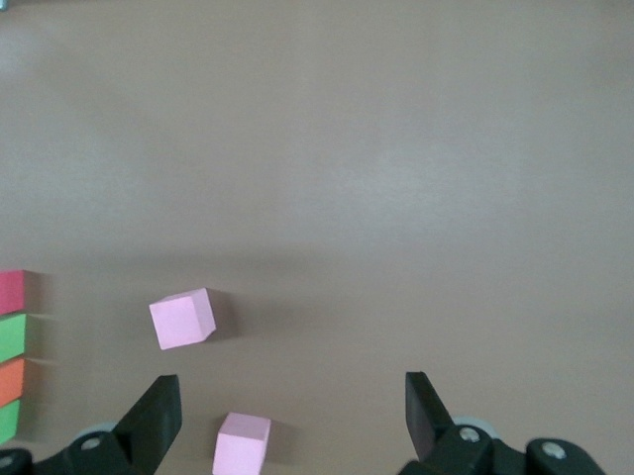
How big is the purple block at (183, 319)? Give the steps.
Real size ≈ 8.0 cm
Edges: (155, 326), (212, 312)
Size in pixels = √((212 − 155)² + (326 − 312)²) = 59 px
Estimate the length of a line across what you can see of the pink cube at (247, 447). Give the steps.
Real size ≈ 6.5 cm
Edges: (217, 442), (265, 450)
Size in pixels = √((265 − 217)² + (450 − 442)²) = 49 px
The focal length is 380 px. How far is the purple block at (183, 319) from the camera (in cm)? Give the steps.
Depth = focal length × real size / size in pixels = 380 × 8.0 / 59 = 51.5 cm
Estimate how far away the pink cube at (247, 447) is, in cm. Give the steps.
Depth = focal length × real size / size in pixels = 380 × 6.5 / 49 = 50.4 cm
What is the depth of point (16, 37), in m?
0.555
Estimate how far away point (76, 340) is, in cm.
57.9
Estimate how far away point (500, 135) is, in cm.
52.8
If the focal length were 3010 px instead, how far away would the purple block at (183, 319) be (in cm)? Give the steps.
Depth = focal length × real size / size in pixels = 3010 × 8.0 / 59 = 408.1 cm
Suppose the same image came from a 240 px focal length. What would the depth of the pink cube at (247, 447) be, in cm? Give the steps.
Depth = focal length × real size / size in pixels = 240 × 6.5 / 49 = 31.8 cm
